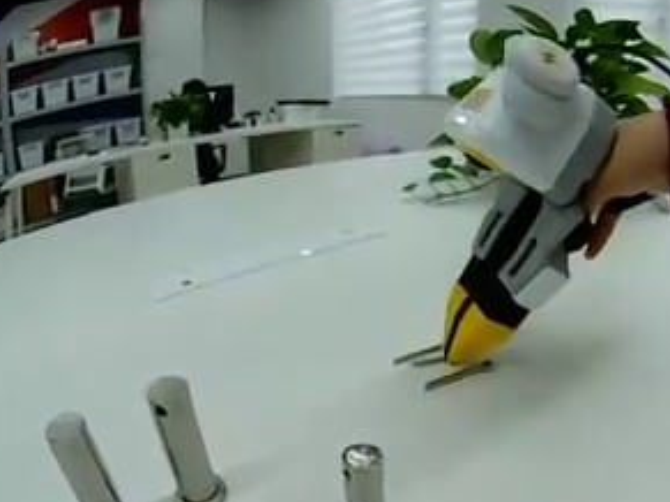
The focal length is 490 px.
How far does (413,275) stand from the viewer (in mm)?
466

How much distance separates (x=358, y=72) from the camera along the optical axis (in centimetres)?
397.4

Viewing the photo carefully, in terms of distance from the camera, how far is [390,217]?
0.68 meters

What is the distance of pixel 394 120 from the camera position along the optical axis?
366.5 centimetres

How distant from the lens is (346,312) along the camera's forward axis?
395 millimetres

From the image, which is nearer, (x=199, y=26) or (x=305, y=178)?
(x=305, y=178)

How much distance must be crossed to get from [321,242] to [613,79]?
552 millimetres

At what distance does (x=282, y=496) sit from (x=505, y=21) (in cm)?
308.1

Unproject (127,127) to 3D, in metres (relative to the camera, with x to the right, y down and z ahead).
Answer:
(-2.180, -1.356, 4.712)

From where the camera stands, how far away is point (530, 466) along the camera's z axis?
21.0 centimetres

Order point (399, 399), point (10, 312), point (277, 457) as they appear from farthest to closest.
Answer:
point (10, 312), point (399, 399), point (277, 457)

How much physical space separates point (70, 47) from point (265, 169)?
259.1 centimetres

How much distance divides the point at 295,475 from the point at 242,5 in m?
5.93

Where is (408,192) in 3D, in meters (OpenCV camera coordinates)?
(0.126, -0.104, 0.840)

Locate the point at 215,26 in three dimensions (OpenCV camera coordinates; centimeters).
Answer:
(-141.3, -259.8, 507.1)

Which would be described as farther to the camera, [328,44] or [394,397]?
[328,44]

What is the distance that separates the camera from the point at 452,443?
9.21 inches

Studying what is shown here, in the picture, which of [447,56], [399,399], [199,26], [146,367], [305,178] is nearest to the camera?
[399,399]

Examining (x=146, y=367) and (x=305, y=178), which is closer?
(x=146, y=367)

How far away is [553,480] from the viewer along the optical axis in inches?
7.82

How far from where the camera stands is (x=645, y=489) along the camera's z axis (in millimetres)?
181

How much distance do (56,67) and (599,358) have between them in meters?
5.32

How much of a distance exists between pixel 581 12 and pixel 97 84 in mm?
4844
